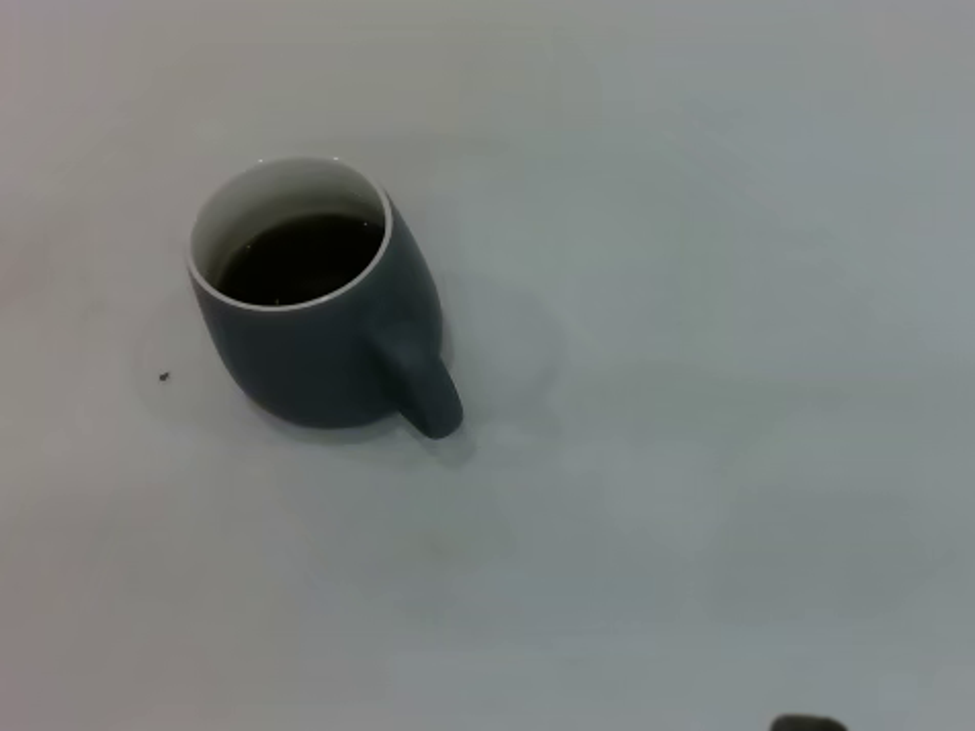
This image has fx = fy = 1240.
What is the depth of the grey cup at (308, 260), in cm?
51.8
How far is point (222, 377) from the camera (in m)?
0.559
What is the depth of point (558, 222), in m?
0.607
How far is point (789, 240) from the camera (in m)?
0.602
